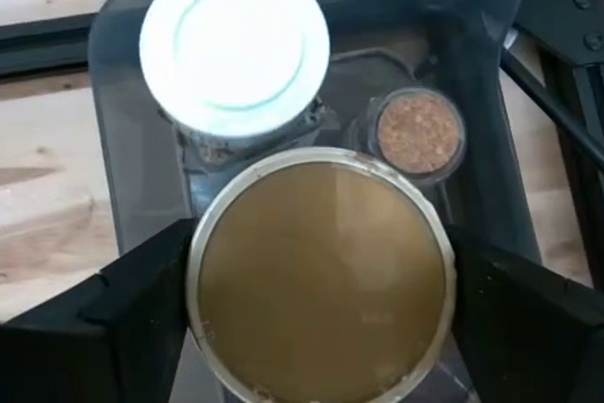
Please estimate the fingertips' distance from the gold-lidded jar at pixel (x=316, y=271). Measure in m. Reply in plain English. Measured at the fingertips, my distance to the gold-lidded jar at pixel (x=316, y=271) is 0.016 metres.
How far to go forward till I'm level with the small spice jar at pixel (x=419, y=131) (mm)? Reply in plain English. The gripper's remaining advance to be level with the small spice jar at pixel (x=419, y=131) is 53 millimetres.
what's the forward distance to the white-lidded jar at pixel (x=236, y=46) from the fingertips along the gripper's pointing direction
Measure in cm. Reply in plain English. The along-axis distance from the fingertips to the white-lidded jar at pixel (x=236, y=46) works out to 0.9 centimetres.
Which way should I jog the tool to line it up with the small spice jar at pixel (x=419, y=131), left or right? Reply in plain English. For alignment with the small spice jar at pixel (x=419, y=131), the direction of travel is right.
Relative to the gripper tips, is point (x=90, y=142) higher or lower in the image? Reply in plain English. Point (x=90, y=142) is higher in the image.
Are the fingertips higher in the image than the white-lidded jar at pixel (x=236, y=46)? No.
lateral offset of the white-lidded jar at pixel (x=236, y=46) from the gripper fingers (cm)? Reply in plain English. The left/right displacement of the white-lidded jar at pixel (x=236, y=46) relative to the tool tip is 2.0 centimetres to the left.
